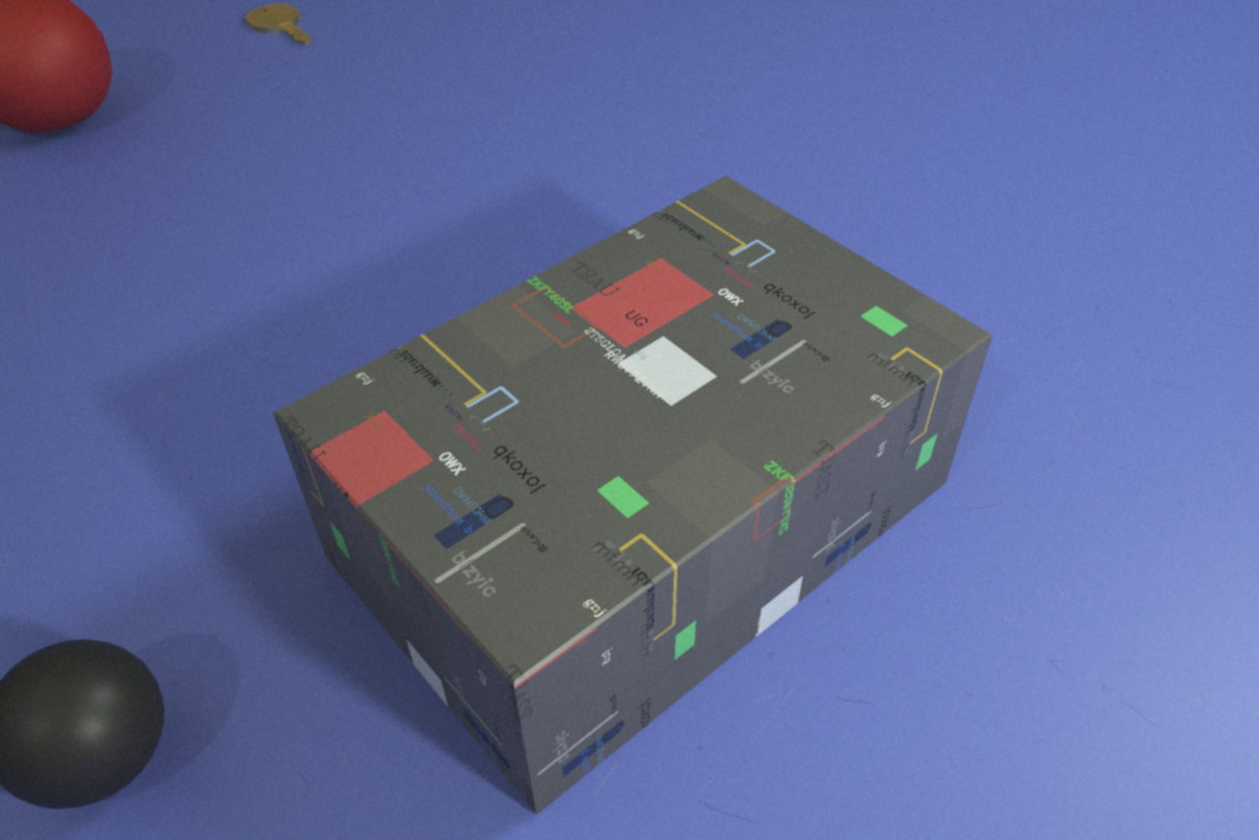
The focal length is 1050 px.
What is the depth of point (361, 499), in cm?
24.8
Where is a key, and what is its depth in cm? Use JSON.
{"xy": [277, 22], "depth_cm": 55.0}
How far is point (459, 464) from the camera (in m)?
0.256
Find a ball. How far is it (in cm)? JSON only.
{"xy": [77, 723], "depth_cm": 24.1}
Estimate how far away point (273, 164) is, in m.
0.463
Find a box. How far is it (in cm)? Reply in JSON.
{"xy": [629, 468], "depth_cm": 25.4}
